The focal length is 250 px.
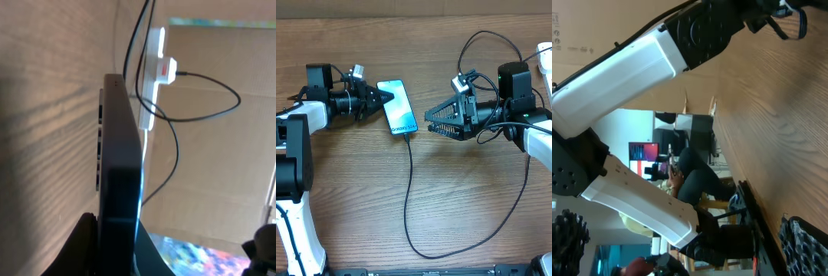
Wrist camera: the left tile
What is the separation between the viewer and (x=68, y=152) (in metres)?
0.196

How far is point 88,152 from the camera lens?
0.245 m

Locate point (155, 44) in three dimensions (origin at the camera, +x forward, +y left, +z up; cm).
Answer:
(49.0, -3.2, 18.0)

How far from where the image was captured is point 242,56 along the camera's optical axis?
2.901 ft

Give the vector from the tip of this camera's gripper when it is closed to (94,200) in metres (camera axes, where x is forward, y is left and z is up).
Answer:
(0.197, 0.037, -0.040)

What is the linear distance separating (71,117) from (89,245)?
0.457 feet

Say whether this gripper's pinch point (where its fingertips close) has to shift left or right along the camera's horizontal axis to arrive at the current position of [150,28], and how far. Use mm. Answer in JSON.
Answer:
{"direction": "right", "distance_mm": 37}

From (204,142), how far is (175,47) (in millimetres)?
357

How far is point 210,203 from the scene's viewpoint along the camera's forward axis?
980 millimetres

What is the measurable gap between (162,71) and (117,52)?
20.2 cm

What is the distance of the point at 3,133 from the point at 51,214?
0.293 ft

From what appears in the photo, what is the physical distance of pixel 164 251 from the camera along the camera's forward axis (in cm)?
104.3

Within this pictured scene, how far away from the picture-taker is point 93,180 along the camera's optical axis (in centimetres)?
27.3

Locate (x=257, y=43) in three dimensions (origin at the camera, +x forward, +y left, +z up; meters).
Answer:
(0.872, -0.385, 0.310)

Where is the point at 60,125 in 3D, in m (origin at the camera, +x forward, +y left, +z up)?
(0.174, 0.056, 0.009)

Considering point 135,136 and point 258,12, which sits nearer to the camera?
point 135,136

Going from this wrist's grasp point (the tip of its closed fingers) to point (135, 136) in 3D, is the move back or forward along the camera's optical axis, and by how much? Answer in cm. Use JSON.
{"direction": "back", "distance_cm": 2.4}

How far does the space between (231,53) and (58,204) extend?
861 mm

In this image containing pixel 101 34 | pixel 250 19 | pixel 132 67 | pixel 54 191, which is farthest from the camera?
pixel 250 19

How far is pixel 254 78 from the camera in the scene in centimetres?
89.0

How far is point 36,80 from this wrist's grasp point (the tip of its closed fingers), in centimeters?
9.0

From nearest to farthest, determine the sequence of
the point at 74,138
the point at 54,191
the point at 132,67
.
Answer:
the point at 54,191 → the point at 74,138 → the point at 132,67

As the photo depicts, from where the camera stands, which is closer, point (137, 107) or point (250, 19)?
point (137, 107)

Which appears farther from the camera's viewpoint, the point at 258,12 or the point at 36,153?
the point at 258,12

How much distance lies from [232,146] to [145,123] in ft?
1.689

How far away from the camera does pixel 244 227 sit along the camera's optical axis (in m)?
0.975

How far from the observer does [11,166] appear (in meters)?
0.124
